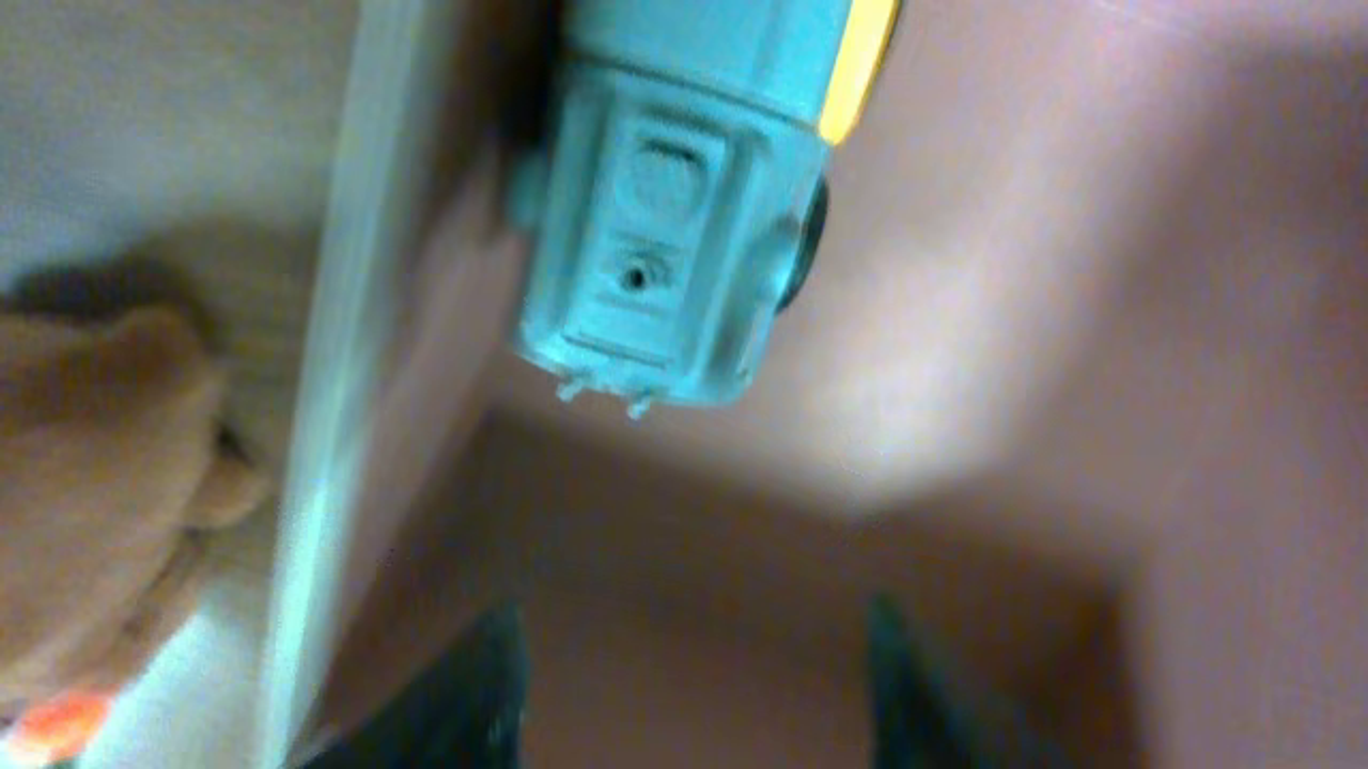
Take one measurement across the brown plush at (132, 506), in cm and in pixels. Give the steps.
True span: about 10.5 cm
Endpoints: (132, 310), (132, 678)
Apparent span = 678 - 310 = 368 px
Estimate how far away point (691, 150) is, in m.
0.104
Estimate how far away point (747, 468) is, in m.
0.196
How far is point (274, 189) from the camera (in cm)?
18.4
